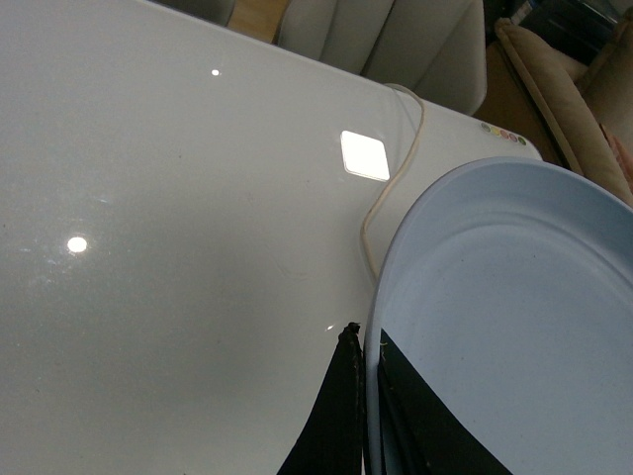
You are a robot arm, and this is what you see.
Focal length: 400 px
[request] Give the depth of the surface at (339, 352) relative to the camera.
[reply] 84 mm or so.
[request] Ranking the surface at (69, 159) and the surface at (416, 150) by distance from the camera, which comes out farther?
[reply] The surface at (416, 150) is further.
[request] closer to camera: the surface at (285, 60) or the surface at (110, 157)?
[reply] Looks like the surface at (110, 157).
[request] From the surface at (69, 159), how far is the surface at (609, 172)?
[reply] Around 1320 mm, point to point.
